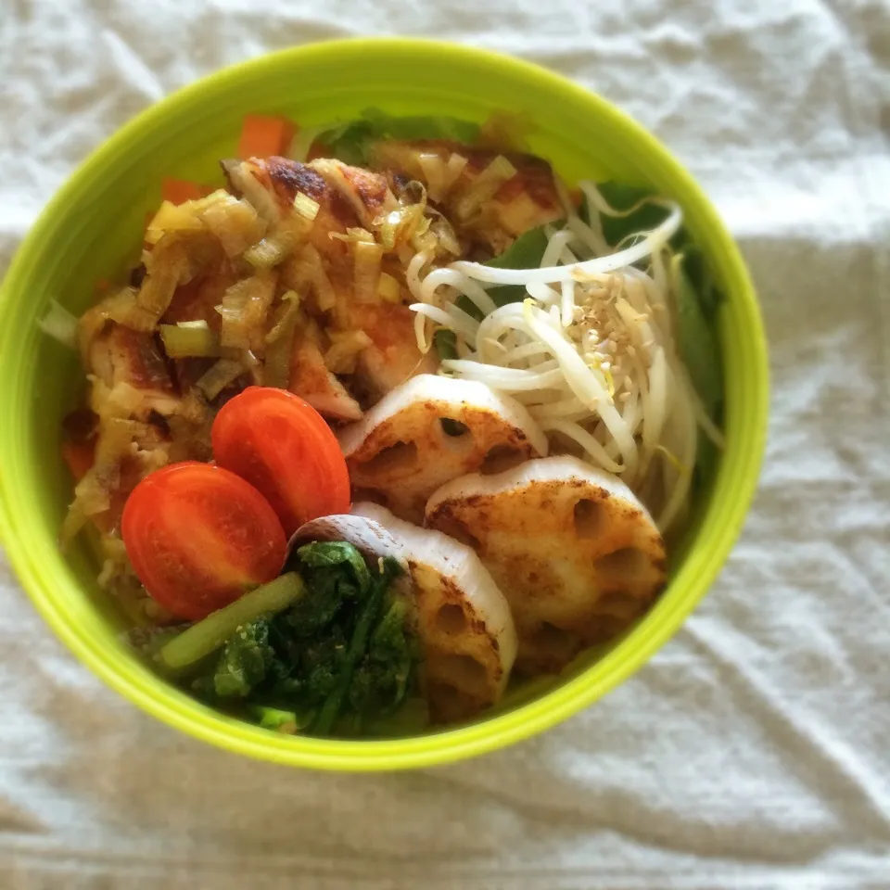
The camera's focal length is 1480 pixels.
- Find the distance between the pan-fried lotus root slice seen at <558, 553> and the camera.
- Looks like 28.3 cm.
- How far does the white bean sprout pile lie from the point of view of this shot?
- Its depth is about 29.4 cm.
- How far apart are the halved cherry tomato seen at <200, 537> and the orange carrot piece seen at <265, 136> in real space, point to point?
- Straight line: 9.1 cm.
